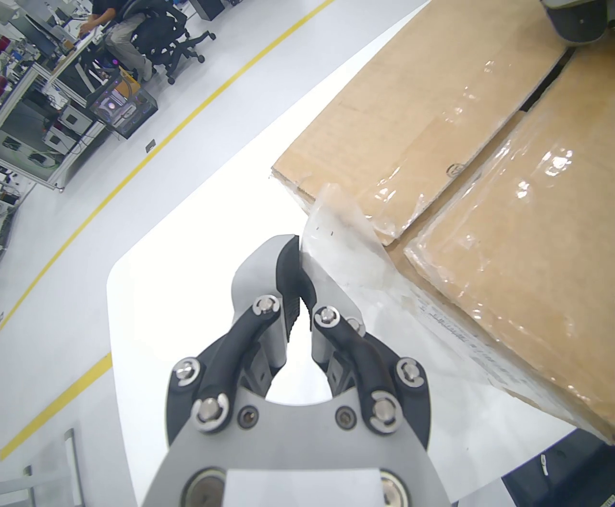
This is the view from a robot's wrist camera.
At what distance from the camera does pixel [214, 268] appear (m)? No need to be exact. 0.39 meters
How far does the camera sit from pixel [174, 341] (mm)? 378 millimeters
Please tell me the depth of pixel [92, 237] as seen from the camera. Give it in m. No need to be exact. 1.83 meters
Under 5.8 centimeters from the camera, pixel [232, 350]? No
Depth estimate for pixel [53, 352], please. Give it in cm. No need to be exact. 154 centimeters
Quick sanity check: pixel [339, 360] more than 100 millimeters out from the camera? No
